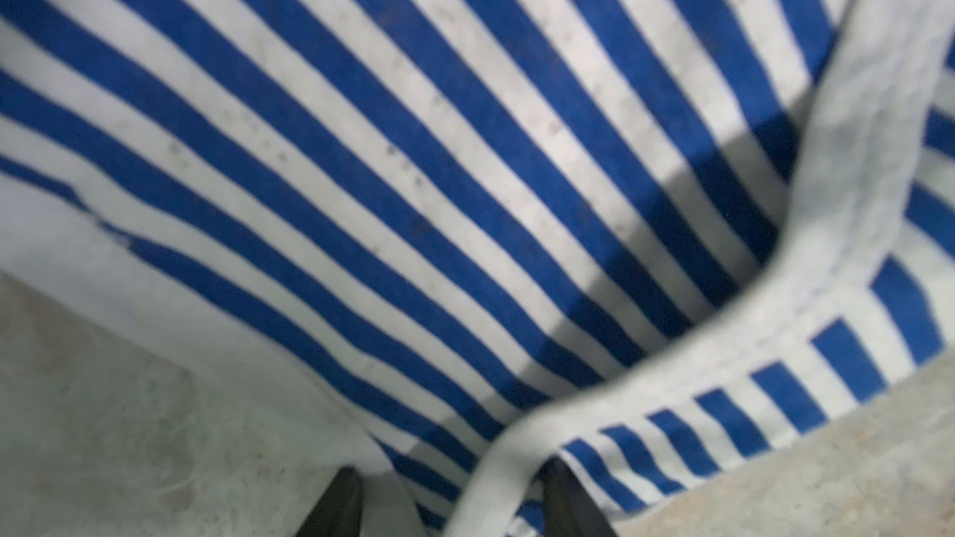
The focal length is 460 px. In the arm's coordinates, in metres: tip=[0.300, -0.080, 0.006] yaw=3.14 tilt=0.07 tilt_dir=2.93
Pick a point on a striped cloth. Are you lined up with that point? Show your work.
Striped cloth: pixel (355, 86)
Spot straight below the gripper: (450, 482)
Gap right in the image ≈ -0.012 m
Gap up in the image ≈ 0.074 m
Image right, in the arm's axes = (cos(yaw), sin(yaw)) = (cos(3.14), sin(3.14)) = (-1.000, 0.002)
Image up, in the arm's axes = (-sin(yaw), cos(yaw)) = (-0.002, -1.000)
Move = gap right * image right + gap up * image up = -0.012 * (-1.000, 0.002) + 0.074 * (-0.002, -1.000) = (0.012, -0.074) m
Goal = tip + move = (0.300, -0.080) + (0.012, -0.074) = (0.312, -0.154) m
Length of the move = sqrt(0.012^2 + (-0.074)^2) = 0.075 m
Lined up (within 0.02 m)? 0.075 >= 0.02, so no
